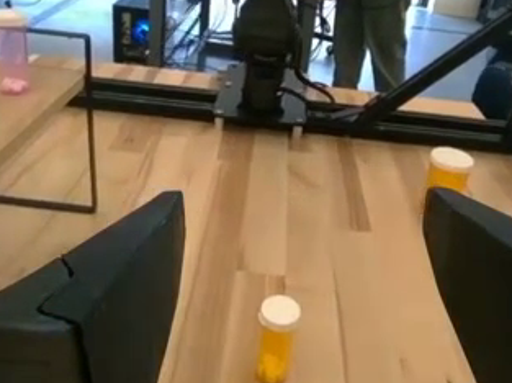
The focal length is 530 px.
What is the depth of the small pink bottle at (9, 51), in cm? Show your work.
Actual span ≈ 6.4 cm
Endpoints: (7, 8), (11, 93)
Span in pixels = √((11 − 7)² + (93 − 8)²) = 85 px
Depth = focal length × actual span / span in pixels = 530 × 6.4 / 85 = 39.9 cm
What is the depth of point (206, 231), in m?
0.519
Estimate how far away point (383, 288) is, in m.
0.468
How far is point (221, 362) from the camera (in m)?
0.380
